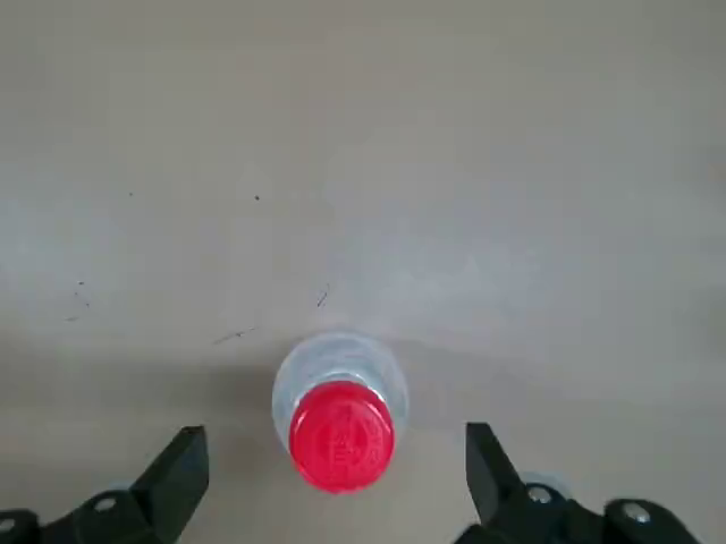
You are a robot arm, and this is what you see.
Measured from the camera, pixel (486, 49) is 37.2 cm away.
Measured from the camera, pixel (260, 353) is 33.8 cm away.
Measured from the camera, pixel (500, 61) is 37.1 cm away.
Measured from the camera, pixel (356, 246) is 34.9 cm away.
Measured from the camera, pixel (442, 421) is 33.7 cm away.
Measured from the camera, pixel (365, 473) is 16.5 cm away.
